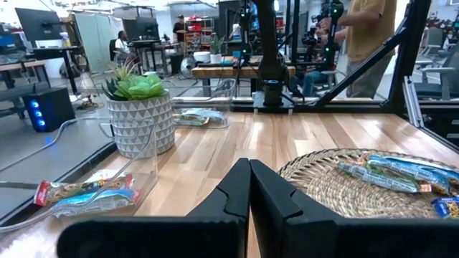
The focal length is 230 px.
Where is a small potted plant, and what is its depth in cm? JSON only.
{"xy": [138, 95], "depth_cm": 45.3}
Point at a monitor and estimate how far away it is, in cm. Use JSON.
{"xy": [40, 21], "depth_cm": 361.4}
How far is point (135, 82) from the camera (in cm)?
47.0
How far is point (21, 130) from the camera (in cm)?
324.5
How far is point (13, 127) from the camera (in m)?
3.380
